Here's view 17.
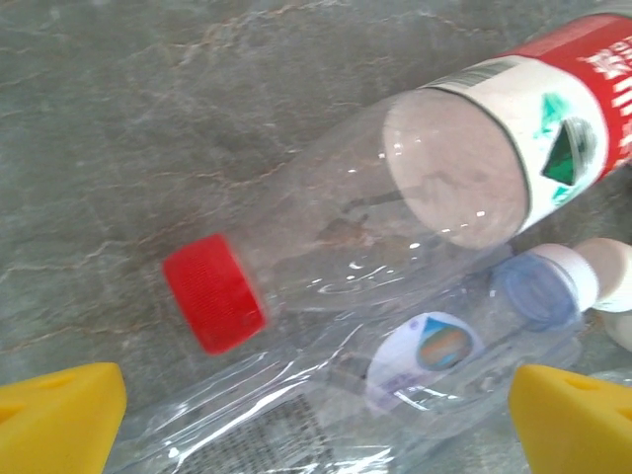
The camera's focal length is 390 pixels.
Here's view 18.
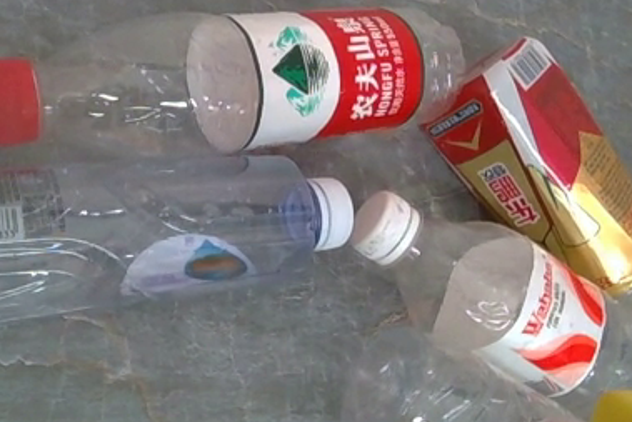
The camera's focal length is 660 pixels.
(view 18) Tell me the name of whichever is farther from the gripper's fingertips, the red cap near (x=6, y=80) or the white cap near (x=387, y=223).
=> The white cap
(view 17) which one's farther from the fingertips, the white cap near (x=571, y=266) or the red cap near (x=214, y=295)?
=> The white cap
